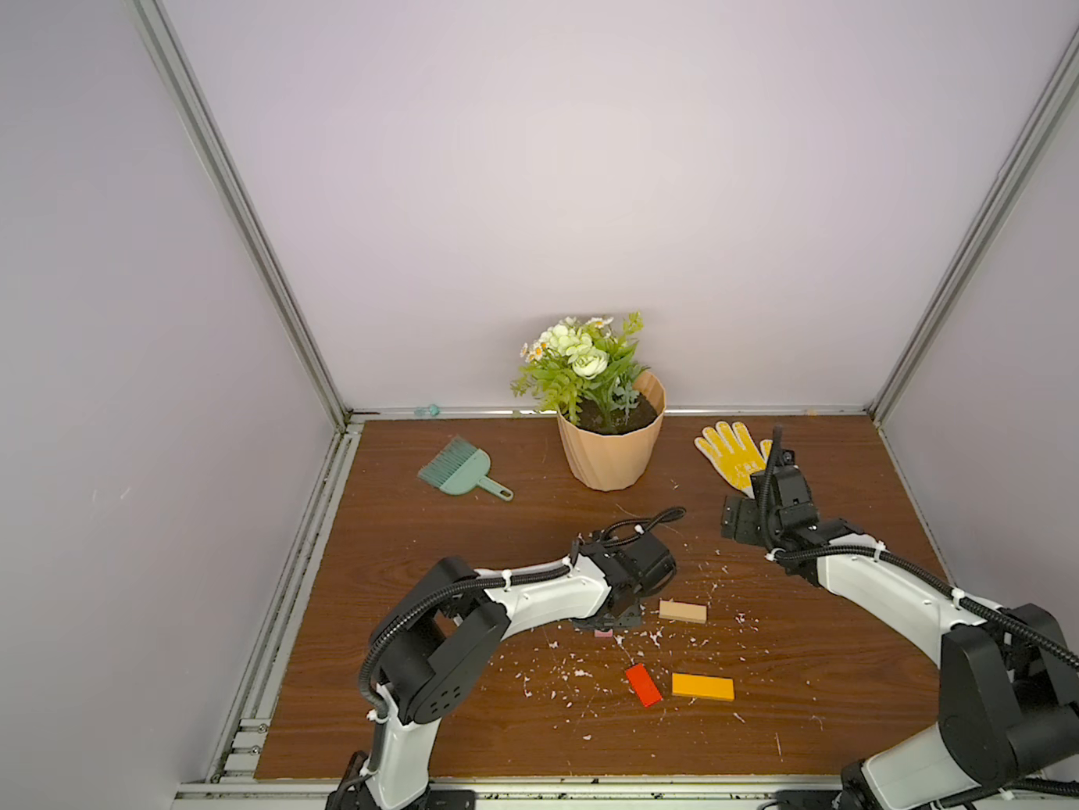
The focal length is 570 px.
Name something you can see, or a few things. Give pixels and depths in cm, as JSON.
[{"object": "red block", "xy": [643, 683], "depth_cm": 86.1}, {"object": "right natural wooden block", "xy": [687, 611], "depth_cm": 93.2}, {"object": "yellow block", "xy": [698, 685], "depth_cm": 85.7}, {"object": "artificial green white plant", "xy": [595, 378], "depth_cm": 87.6}]
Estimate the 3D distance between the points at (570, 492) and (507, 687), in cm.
38.3
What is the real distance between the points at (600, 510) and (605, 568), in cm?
40.5
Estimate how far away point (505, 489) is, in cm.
110.2
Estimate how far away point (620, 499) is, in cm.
108.9
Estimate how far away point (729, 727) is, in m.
0.83
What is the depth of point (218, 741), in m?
0.87
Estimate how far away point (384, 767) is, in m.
0.59
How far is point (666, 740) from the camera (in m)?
0.82
